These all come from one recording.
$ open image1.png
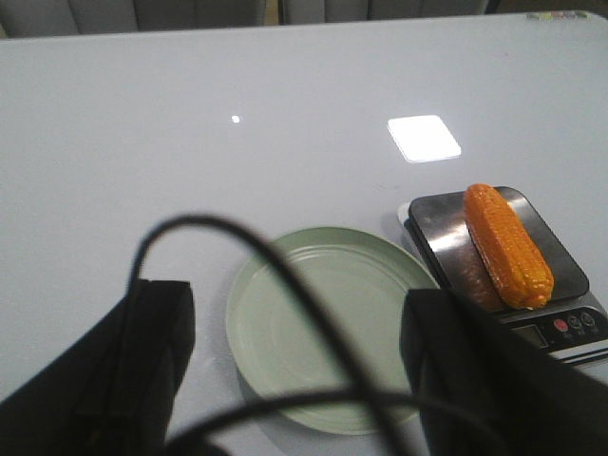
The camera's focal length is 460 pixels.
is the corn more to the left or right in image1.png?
right
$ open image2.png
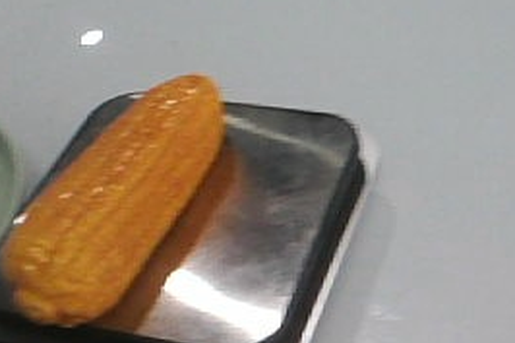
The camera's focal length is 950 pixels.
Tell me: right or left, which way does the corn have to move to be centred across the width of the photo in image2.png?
right
